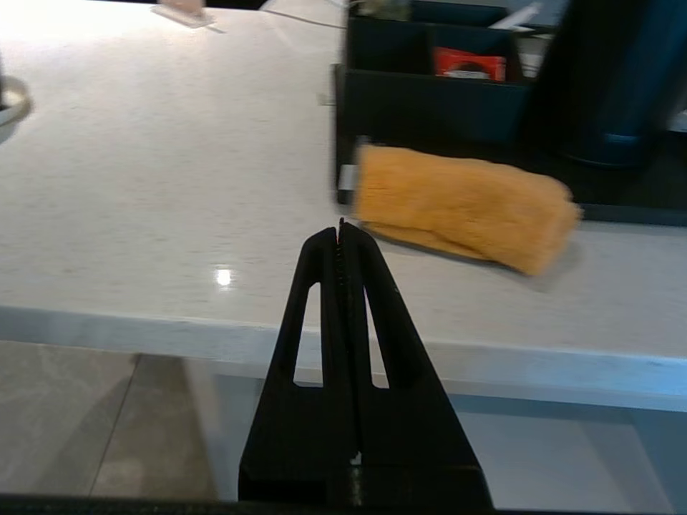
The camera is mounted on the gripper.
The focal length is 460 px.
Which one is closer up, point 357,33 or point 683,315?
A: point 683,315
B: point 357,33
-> A
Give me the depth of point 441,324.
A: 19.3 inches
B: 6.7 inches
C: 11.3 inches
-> C
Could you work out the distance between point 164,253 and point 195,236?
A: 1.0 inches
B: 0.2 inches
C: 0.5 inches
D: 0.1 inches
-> A
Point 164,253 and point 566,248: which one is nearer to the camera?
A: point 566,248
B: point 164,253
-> B
